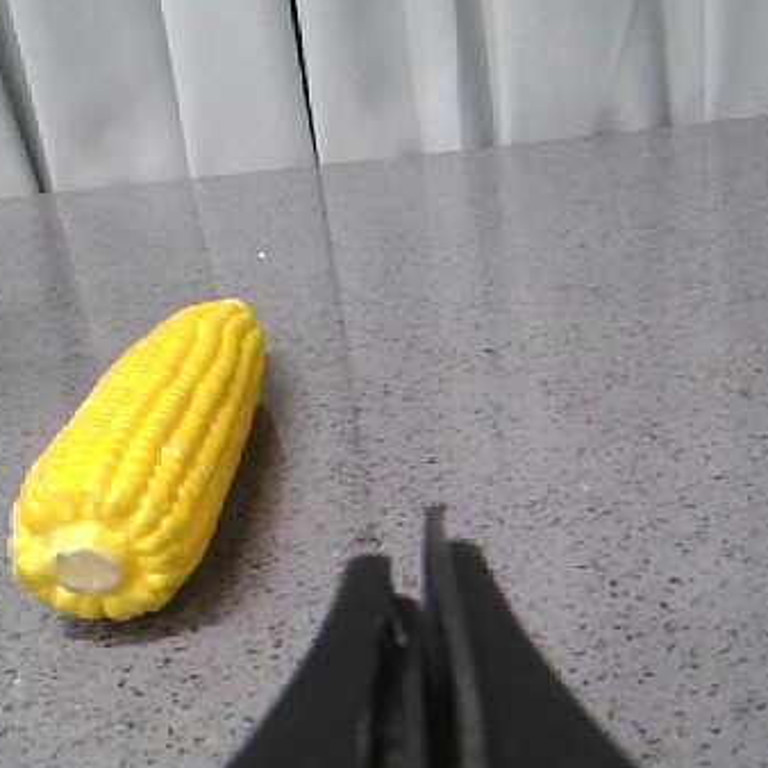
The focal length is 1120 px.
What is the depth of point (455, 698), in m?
0.085
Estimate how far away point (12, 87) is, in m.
0.786
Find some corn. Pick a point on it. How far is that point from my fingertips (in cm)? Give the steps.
Where the fingertips would meet: at (423, 637), depth ≈ 11.7 cm
Corn: at (121, 498), depth ≈ 27.8 cm
Ahead = object depth - fingertip depth = 27.8 - 11.7 = 16.1 cm
Right of the fingertips ≈ -7.1 cm
Down from the fingertips ≈ 1.0 cm
Total distance = √(ahead² + right² + down²) = √(16.1² + (-7.1)² + 1.0²) = 17.6 cm
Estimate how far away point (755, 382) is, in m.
0.386
